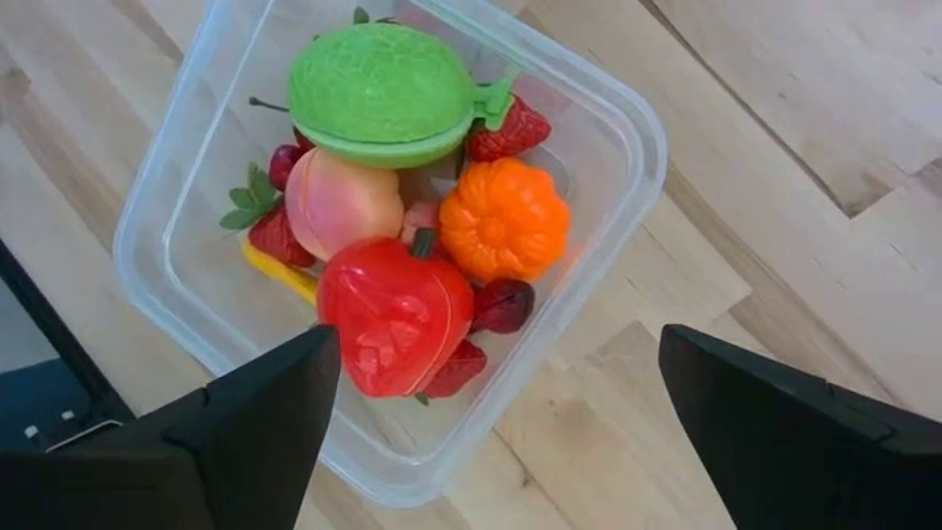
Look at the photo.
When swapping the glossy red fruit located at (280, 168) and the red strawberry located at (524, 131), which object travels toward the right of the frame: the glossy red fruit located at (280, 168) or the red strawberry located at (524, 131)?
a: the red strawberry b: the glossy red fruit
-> b
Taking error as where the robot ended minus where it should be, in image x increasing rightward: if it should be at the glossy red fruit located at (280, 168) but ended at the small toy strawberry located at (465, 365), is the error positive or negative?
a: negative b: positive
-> b
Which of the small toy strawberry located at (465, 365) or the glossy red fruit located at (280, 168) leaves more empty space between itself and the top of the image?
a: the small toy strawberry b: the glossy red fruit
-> a
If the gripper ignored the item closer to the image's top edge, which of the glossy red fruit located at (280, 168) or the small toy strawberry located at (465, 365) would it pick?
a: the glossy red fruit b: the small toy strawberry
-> b
